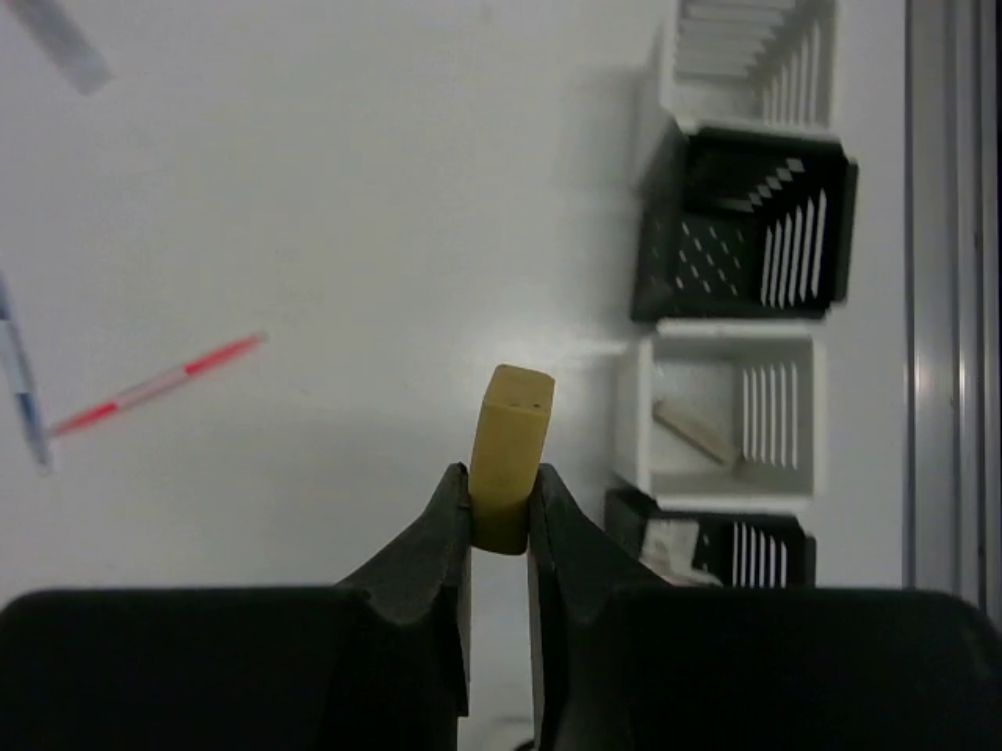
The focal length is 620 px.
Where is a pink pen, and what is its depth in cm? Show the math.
Location: (182, 374)
Endpoints: (51, 434), (263, 337)
Span in the image = √((263 - 51)² + (434 - 337)²) = 233 px
Real span ≈ 14.8 cm
Distance from the camera = focal length × real span / span in the image = 620 × 14.8 / 233 = 39.4 cm
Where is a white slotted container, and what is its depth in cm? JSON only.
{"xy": [749, 379], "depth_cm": 36.0}
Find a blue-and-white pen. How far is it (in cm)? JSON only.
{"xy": [11, 352], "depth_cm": 38.6}
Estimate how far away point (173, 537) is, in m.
0.38
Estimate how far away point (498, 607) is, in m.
0.38
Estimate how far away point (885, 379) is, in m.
0.39
